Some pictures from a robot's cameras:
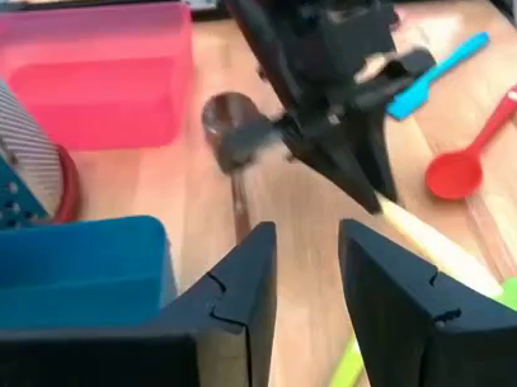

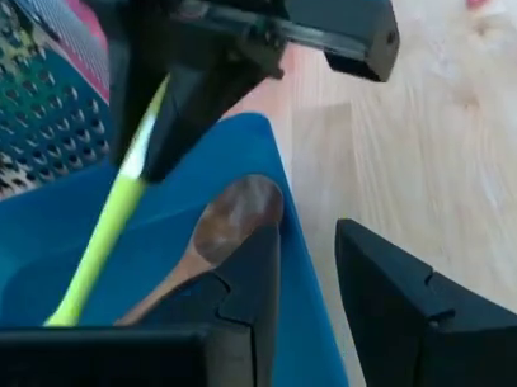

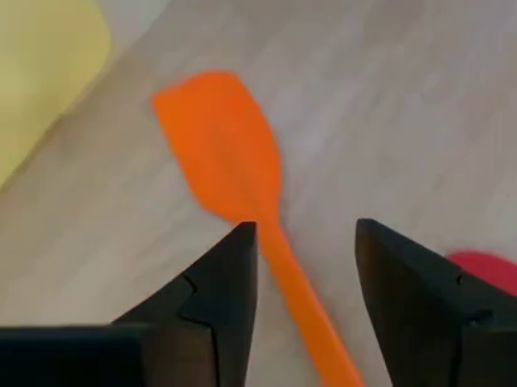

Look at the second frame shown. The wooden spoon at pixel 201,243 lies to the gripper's left.
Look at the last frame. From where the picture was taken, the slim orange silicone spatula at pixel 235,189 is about 15.6 cm away.
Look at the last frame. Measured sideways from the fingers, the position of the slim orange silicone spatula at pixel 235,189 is 2.1 cm left.
